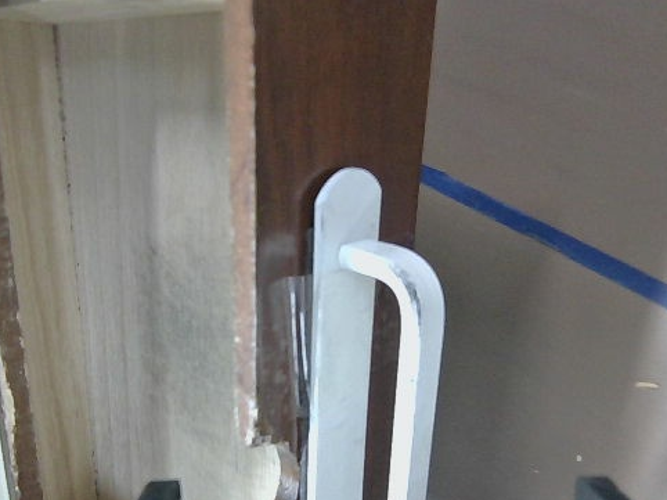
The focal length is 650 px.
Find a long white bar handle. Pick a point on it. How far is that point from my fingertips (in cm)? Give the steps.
Where the fingertips would meet: at (375, 485), depth ≈ 15.9 cm
Long white bar handle: at (350, 259), depth ≈ 18.6 cm
Forward = object depth - fingertip depth = 18.6 - 15.9 = 2.7 cm
Right of the fingertips ≈ -0.5 cm
Down from the fingertips ≈ -5.8 cm
Distance = √(forward² + right² + down²) = √(2.7² + (-0.5)² + (-5.8)²) = 6.4 cm
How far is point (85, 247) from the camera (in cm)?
37.1
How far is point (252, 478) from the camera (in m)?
0.310
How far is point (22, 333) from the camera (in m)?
0.275
